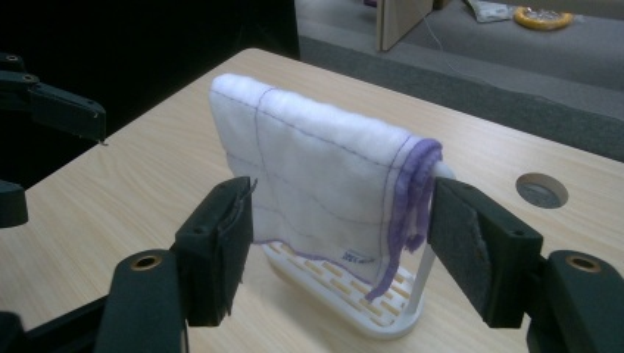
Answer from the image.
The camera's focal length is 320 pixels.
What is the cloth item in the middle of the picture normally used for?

It is normally used for drying or wiping things.

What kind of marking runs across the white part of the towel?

Thin purple lines

how far away is the point at (x=152, y=137) from the camera in this shot
[cm] No need to be exact.

approx. 49 cm

How much distance separates the camera from the point at (x=222, y=199) in cm? No need to be exact.

approx. 8 cm

Straight-line distance, the white rack at pixel (x=383, y=318) to the point at (x=458, y=250) in cm? No need to be exact.

approx. 21 cm

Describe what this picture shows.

A white and purple towel hangs over a white rack on a light wooden table, with black gripper parts in the foreground.

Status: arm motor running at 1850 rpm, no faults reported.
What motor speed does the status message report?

1850 rpm

What depth would a depth sensor at the camera report for the white rack at pixel (x=383, y=318) in cm? No need to be exact.

approx. 27 cm

